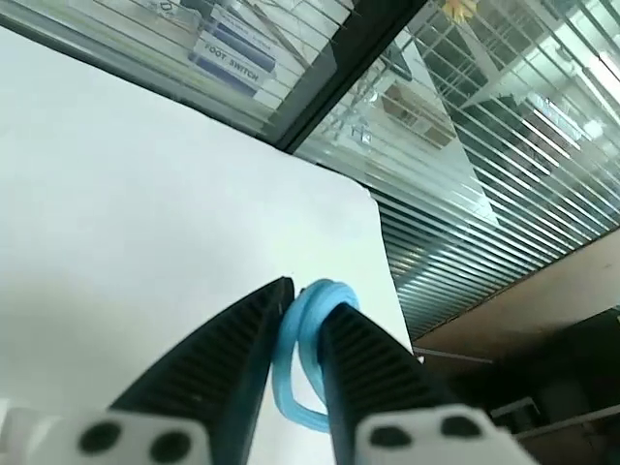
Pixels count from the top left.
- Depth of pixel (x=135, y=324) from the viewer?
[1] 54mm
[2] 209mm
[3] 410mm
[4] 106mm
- [3] 410mm
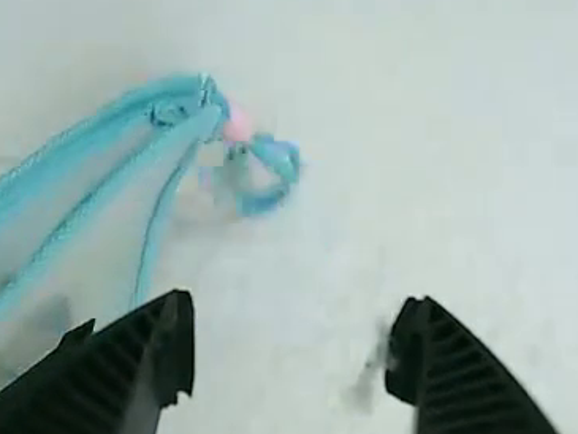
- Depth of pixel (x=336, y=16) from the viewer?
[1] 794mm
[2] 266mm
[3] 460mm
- [3] 460mm
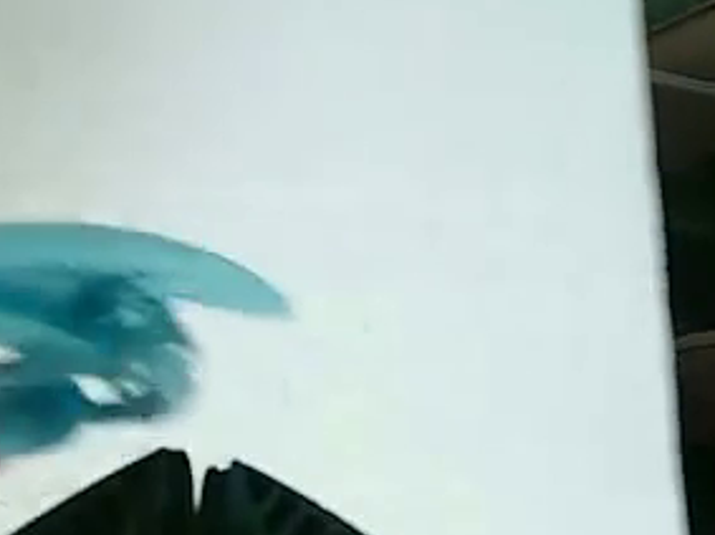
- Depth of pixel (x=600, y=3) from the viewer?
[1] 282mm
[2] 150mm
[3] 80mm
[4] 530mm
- [4] 530mm
